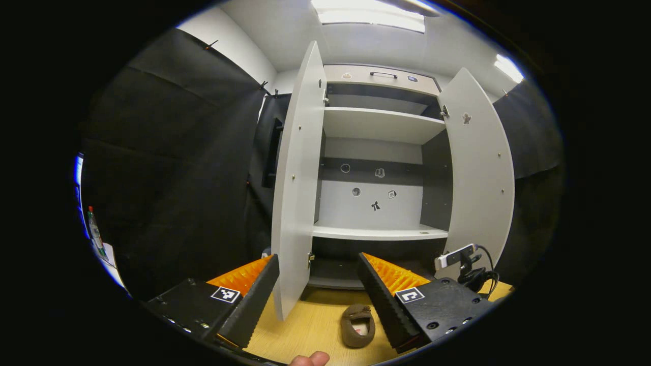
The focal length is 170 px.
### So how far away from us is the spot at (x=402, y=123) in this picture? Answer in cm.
52.0cm or so.

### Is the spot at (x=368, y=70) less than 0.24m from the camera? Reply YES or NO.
NO

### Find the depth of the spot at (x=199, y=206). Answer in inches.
Its depth is about 22.7in.

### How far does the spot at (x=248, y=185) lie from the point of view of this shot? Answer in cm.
Around 86.6cm.

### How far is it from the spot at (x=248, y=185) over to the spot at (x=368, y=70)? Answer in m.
~0.907m

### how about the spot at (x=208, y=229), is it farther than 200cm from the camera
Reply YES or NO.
NO

